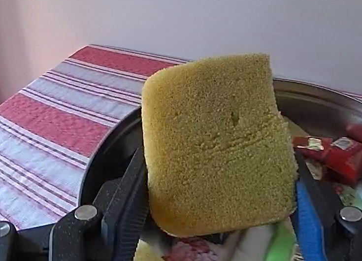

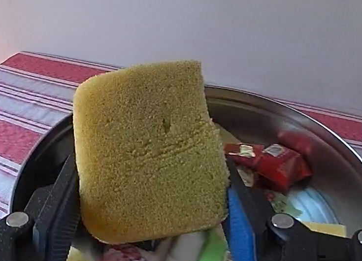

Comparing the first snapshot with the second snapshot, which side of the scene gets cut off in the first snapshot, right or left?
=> Right
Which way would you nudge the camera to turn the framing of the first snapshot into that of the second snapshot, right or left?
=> Right
